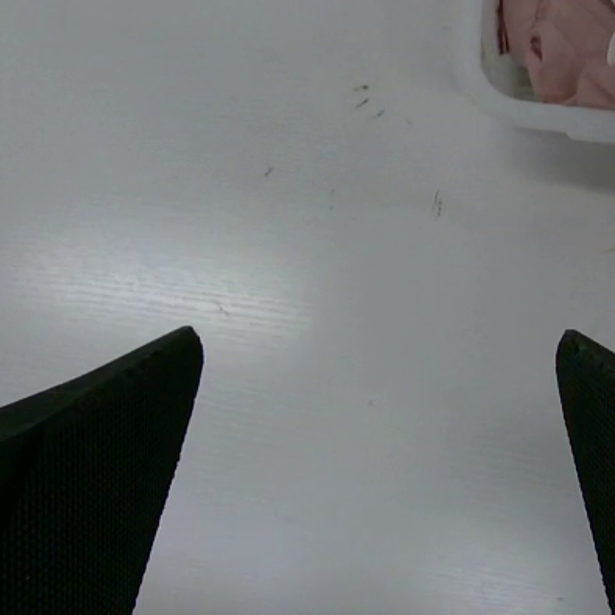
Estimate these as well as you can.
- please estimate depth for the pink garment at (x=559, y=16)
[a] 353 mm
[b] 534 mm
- a
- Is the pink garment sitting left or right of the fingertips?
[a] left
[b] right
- b
